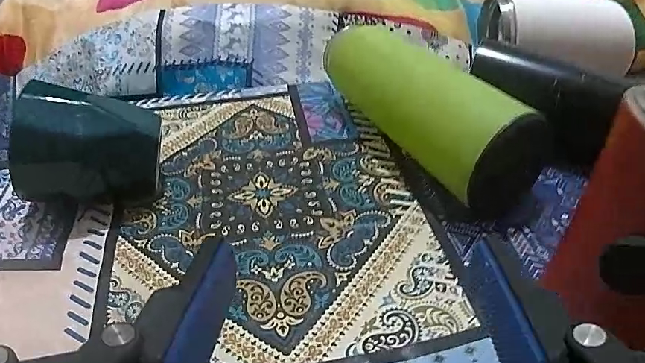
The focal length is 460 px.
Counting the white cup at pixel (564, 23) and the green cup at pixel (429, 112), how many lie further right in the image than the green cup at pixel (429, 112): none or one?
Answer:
One.
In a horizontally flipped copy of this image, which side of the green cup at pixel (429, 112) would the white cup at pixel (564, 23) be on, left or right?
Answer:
Left.
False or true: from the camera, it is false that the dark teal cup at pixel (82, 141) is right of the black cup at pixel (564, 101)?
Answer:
True.
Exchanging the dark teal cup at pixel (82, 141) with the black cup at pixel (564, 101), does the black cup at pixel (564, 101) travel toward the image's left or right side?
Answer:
Left.
